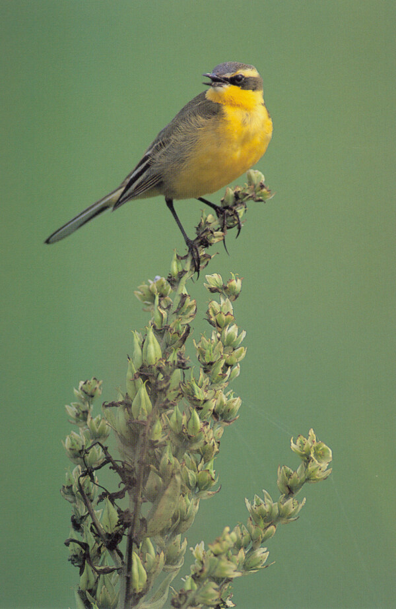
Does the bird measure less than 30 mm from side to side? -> nope
